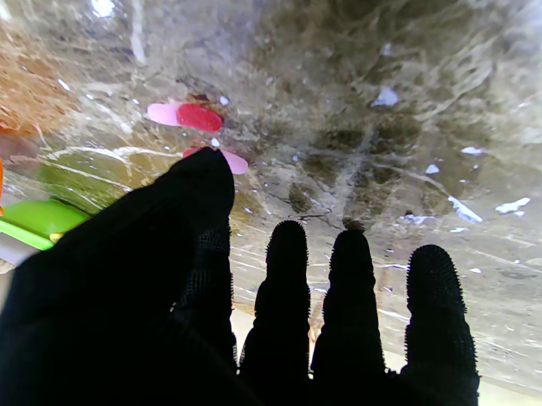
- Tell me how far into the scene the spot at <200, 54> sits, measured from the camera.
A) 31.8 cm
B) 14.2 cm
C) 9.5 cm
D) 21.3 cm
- C)
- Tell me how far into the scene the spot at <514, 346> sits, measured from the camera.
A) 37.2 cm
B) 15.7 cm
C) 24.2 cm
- C)
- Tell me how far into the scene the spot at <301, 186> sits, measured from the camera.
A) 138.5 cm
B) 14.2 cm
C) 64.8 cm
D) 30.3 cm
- B)
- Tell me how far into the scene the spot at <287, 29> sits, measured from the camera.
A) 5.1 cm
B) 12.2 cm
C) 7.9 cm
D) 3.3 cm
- C)
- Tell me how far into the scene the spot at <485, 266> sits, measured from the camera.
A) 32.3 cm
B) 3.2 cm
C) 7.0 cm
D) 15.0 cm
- D)
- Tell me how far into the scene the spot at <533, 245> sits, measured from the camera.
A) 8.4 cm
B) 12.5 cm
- B)
